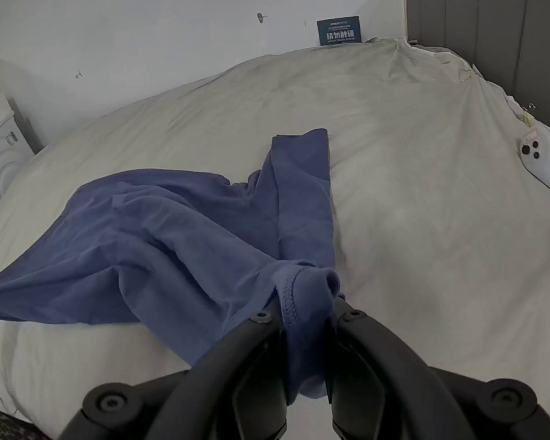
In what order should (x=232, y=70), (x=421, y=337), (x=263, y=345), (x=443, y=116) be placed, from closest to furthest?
(x=263, y=345)
(x=421, y=337)
(x=443, y=116)
(x=232, y=70)

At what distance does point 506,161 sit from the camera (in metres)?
0.24

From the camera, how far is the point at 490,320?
163 mm

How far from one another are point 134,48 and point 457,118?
124.9cm

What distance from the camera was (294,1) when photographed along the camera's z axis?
0.74m

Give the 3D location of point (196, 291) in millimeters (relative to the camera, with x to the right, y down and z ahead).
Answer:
(-72, 65, 221)

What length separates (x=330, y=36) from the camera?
0.84 metres

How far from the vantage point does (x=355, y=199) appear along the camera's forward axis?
0.955 ft

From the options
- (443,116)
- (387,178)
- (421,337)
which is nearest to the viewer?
(421,337)

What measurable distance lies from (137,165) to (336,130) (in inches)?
16.37

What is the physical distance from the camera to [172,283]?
0.23 m

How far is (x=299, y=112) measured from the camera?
1.504 ft

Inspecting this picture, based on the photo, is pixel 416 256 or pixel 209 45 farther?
pixel 209 45

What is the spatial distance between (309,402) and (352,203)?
0.709 feet

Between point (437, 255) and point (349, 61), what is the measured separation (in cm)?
62.5

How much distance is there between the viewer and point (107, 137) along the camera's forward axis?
727 millimetres

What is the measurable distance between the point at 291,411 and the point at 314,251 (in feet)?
0.50

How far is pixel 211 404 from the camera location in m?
0.05

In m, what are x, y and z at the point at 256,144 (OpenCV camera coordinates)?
(-0.033, -0.129, 0.424)

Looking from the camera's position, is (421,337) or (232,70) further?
(232,70)

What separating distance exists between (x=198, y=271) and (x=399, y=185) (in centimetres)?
24.3

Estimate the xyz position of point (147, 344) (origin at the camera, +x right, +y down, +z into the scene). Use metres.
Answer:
(-0.145, 0.141, 0.247)

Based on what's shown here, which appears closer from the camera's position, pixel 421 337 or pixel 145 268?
pixel 421 337
